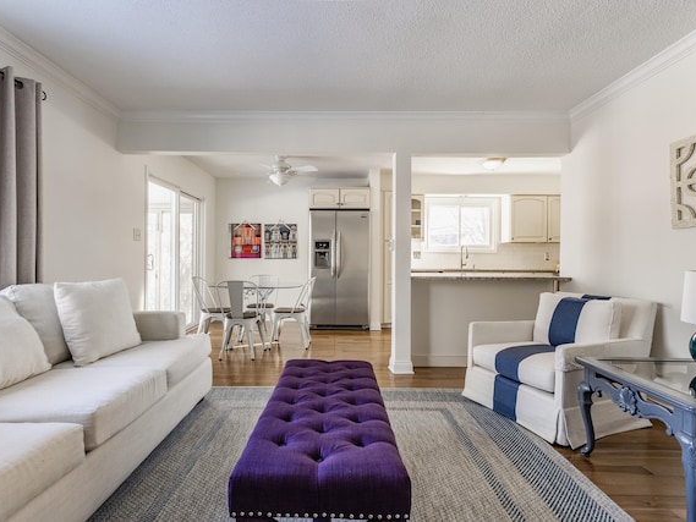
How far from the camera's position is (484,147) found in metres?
3.85

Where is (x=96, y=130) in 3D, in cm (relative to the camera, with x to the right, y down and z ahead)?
(-217, -113, 348)

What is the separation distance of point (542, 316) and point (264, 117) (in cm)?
295

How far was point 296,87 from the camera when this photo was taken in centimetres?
327

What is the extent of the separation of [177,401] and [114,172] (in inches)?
95.2

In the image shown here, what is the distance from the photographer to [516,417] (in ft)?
8.73

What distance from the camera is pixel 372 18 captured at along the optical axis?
235 cm

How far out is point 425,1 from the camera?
221cm

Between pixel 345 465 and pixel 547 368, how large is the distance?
1682 millimetres

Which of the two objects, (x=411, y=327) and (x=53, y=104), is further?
(x=411, y=327)

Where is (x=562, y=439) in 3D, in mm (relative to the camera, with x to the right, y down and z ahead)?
(1209, 1011, 2351)

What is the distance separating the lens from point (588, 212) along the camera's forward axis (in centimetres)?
362

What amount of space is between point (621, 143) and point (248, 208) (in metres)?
5.16

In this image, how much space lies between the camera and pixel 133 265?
13.4 feet

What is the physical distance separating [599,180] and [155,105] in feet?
12.9

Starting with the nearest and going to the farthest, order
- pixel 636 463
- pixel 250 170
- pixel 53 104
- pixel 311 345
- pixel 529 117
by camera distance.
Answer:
1. pixel 636 463
2. pixel 53 104
3. pixel 529 117
4. pixel 311 345
5. pixel 250 170

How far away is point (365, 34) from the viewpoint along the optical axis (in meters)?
2.51

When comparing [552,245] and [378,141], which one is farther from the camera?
[552,245]

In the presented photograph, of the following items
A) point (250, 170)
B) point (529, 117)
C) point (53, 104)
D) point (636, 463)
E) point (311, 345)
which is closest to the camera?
point (636, 463)

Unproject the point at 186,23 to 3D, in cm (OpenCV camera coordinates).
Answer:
(-95, -140, 239)

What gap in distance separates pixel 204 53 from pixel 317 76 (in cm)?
81

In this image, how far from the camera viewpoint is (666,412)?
168cm

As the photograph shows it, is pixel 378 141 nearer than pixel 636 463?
No
